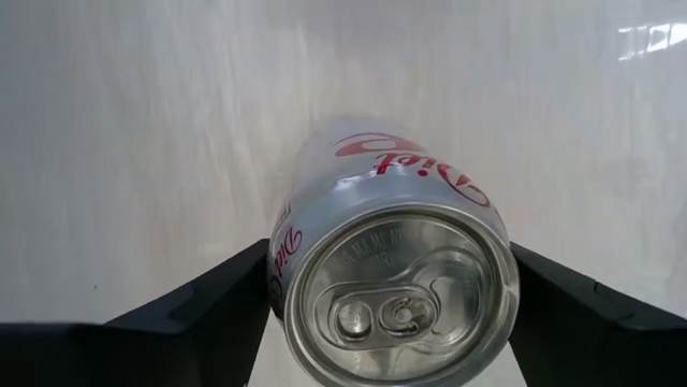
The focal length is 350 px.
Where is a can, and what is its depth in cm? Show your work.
Position in the image: (394, 283)
Edges: (269, 252), (510, 252)
Size in pixels = 510 - 269 = 241 px
Actual size ≈ 5.8 cm
Depth = focal length * actual size / size in pixels = 350 * 5.8 / 241 = 8.4 cm
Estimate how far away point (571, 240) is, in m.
0.200
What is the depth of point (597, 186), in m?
0.196
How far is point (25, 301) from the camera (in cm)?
20.5
